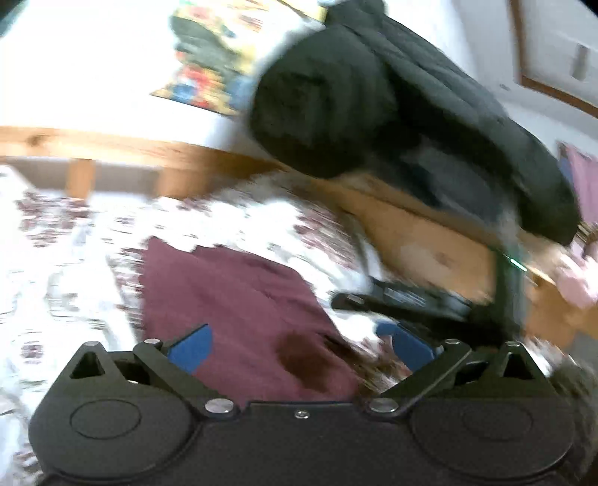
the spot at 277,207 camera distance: 51.8 cm
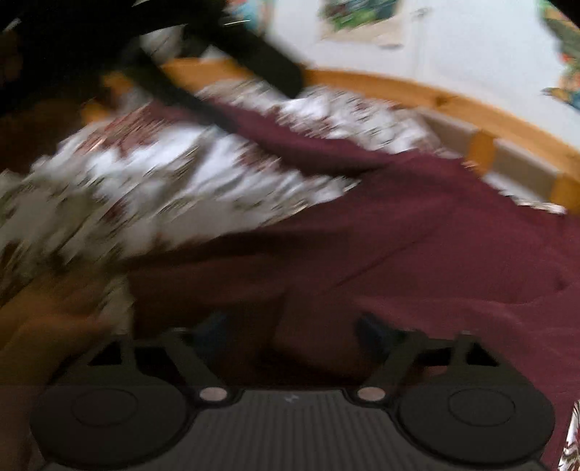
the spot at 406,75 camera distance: 47.0 cm
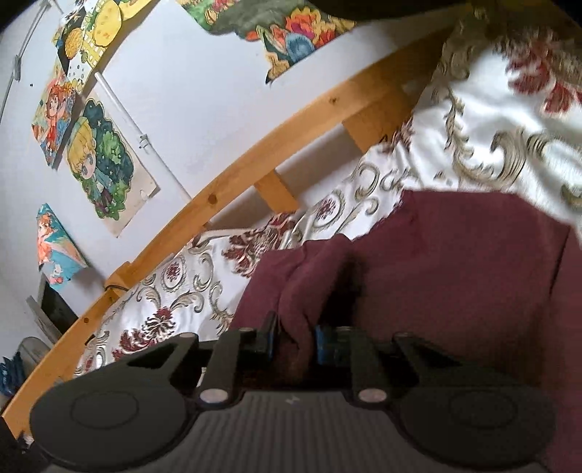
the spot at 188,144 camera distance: 51.5 cm
